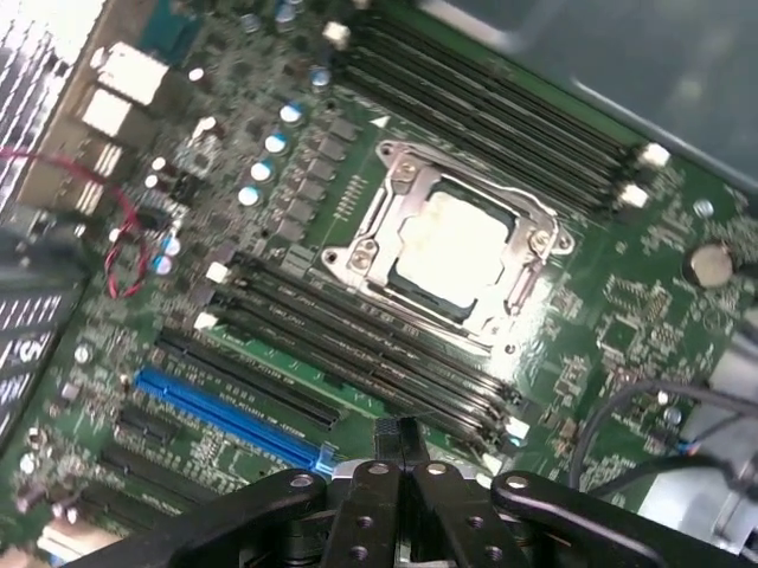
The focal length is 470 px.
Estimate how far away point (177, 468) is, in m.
0.22
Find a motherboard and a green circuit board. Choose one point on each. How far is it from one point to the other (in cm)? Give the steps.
Motherboard: at (327, 162), depth ≈ 21.2 cm
Green circuit board: at (611, 316), depth ≈ 22.1 cm
Offset across the image ≈ 15.2 cm
Depth offset = 22.1 - 21.2 = 0.9 cm
Total distance = √(offset across the image² + depth offset²) = √(15.2² + 0.9²) = 15.2 cm
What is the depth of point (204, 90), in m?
0.21
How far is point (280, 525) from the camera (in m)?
0.09
